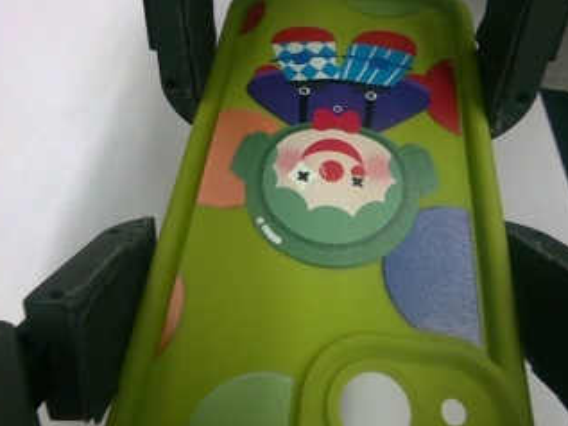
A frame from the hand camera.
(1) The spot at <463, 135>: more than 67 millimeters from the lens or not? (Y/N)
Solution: Y.
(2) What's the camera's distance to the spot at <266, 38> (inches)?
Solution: 4 inches.
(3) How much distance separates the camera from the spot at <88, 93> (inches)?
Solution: 9 inches.
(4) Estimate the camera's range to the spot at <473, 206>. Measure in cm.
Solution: 8 centimeters.
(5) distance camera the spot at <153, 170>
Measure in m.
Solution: 0.20 meters.
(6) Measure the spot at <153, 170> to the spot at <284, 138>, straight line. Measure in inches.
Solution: 5 inches.
